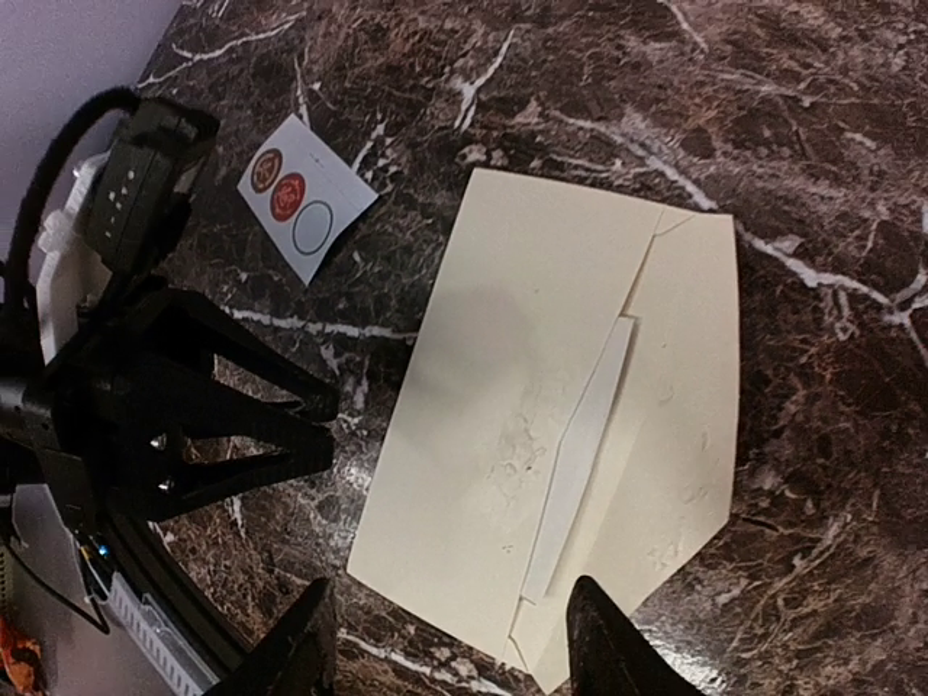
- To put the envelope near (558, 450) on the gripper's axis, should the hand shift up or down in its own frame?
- The gripper should go down.
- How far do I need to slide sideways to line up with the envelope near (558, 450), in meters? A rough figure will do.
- Just about 0.04 meters right.
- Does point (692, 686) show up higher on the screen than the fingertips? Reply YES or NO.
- NO.
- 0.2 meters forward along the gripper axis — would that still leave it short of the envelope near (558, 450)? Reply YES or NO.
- NO
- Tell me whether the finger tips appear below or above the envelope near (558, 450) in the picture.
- The finger tips appear below the envelope near (558, 450) in the picture.
